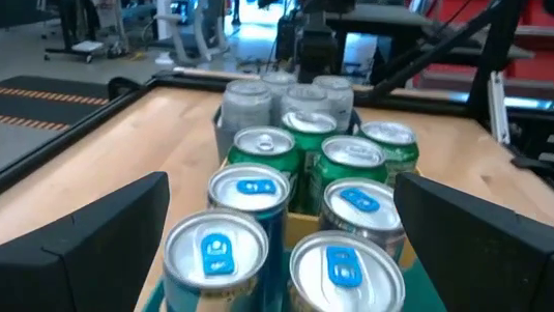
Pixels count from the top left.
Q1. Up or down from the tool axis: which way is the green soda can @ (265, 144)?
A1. Down.

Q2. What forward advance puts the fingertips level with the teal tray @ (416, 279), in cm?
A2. 11.3 cm.

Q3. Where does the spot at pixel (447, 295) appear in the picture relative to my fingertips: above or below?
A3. Below.

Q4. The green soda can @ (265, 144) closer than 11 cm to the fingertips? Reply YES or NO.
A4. NO.

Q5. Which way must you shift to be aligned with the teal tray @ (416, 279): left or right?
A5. Right.

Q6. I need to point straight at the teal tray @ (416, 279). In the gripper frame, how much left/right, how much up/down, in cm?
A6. 11.7 cm to the right / 14.8 cm down.

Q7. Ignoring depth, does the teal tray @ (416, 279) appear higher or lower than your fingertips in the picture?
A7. Lower.

